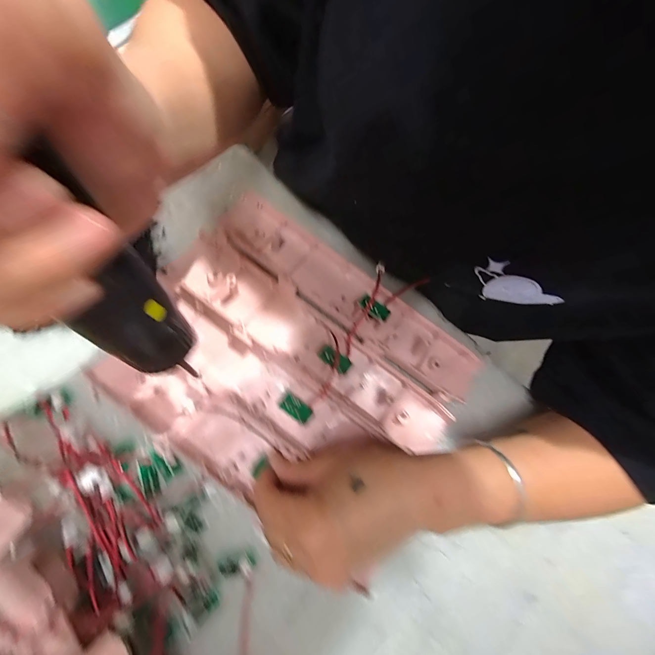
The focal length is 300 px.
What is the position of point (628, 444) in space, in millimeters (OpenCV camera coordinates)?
(203, 79, 200)

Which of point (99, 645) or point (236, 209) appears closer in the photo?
point (99, 645)

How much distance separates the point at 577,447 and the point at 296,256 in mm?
270

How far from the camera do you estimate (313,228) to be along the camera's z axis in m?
0.29

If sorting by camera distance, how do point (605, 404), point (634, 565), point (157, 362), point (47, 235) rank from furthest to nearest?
point (634, 565)
point (605, 404)
point (157, 362)
point (47, 235)

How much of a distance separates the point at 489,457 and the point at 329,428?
0.12 metres

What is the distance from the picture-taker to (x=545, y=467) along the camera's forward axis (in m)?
0.21

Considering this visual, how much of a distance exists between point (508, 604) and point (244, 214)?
0.41 m

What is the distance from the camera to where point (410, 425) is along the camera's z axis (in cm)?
25.9

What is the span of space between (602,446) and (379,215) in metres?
0.27

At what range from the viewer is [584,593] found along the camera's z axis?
0.26m

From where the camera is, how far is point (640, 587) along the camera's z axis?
10.28 inches

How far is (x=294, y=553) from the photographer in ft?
0.54

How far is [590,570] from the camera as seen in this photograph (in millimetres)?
264

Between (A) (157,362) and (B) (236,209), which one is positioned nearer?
(A) (157,362)

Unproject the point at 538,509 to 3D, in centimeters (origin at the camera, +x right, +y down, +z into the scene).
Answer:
(14.5, 12.5, 20.3)

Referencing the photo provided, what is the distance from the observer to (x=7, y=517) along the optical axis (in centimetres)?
21.8

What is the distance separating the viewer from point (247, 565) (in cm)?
22.6

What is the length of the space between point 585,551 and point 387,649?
0.646 feet

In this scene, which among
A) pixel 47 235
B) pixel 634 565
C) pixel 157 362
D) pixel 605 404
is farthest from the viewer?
pixel 634 565

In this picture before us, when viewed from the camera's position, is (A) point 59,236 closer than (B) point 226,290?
Yes

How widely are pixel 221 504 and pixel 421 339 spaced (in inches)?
8.91

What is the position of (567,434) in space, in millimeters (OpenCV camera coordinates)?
(179, 80, 221)
